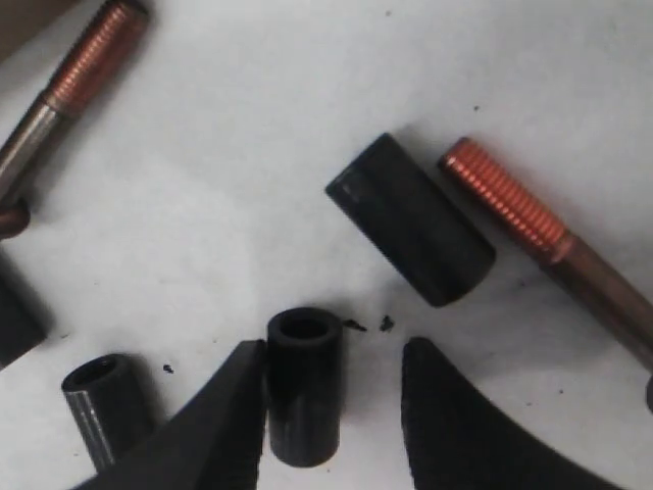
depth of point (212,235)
Roughly 12.5 centimetres.
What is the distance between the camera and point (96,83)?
I'd estimate 11.4 centimetres.
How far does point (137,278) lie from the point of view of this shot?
Depth: 13.5 centimetres.
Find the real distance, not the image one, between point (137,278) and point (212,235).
Just about 2.7 centimetres.
